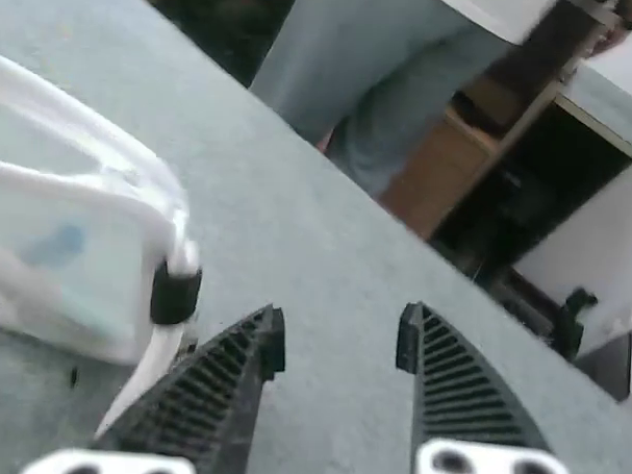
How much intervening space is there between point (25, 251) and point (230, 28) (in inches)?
60.39

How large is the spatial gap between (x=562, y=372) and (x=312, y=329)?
0.259 meters

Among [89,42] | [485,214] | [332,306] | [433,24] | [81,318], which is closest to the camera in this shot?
[81,318]

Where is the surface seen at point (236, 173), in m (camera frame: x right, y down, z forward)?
(-0.075, -0.061, 0.452)

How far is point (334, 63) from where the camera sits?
719 mm

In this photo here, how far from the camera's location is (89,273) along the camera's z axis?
13.09 inches

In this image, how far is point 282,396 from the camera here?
0.332 metres

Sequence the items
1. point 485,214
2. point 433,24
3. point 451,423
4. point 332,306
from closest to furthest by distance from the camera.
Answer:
point 451,423 → point 332,306 → point 433,24 → point 485,214

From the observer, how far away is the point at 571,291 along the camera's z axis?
1.451 m

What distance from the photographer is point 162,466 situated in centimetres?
7.0

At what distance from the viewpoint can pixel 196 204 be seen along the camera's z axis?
40.9cm

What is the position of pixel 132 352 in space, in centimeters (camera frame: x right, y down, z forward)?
(-11.9, 7.5, 31.0)

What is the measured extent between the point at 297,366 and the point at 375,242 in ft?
0.539

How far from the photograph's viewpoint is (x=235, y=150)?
0.472 meters

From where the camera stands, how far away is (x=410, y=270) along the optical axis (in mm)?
462

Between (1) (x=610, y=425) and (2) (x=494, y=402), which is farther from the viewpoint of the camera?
(1) (x=610, y=425)

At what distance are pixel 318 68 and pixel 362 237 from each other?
374 mm

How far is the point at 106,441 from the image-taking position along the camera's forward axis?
7.7 centimetres

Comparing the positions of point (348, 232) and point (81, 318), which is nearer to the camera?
point (81, 318)

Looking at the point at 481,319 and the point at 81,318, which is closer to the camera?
the point at 81,318

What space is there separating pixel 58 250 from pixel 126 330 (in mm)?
78

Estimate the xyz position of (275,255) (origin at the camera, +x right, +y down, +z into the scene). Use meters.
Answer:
(-0.035, 0.016, 0.408)

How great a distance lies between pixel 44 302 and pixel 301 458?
195 millimetres
